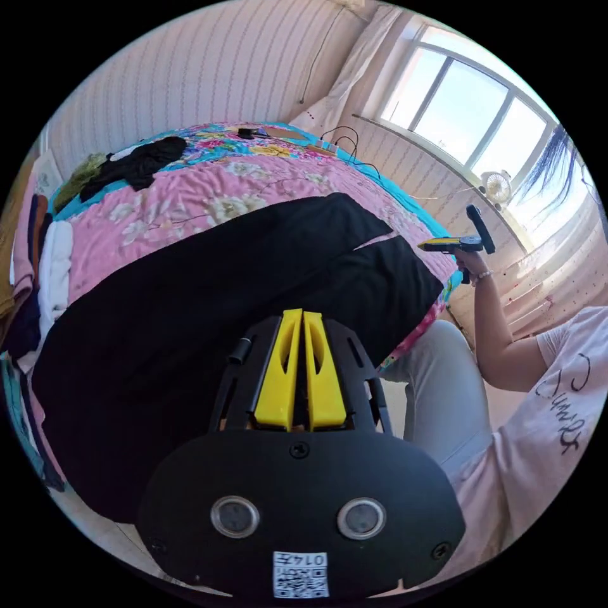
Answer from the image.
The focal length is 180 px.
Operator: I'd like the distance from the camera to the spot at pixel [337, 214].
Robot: I'd estimate 51.8 centimeters.
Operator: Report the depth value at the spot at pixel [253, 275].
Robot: Looks like 33.8 centimeters.
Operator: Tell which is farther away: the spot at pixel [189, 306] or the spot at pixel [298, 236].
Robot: The spot at pixel [298, 236] is further away.
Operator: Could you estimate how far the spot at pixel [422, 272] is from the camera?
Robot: 50.7 centimeters from the camera.
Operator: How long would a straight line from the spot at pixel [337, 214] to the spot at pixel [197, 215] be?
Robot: It's about 42.1 centimeters.
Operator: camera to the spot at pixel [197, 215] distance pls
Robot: Roughly 39.2 centimeters from the viewpoint.
